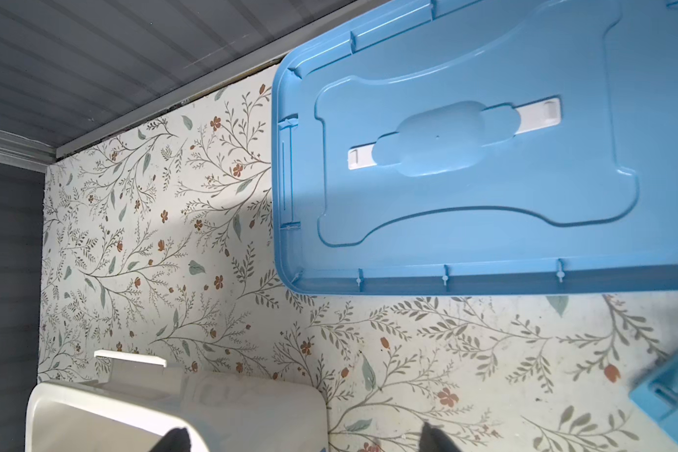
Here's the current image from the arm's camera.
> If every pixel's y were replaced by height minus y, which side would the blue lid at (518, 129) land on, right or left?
right
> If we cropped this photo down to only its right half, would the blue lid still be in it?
yes
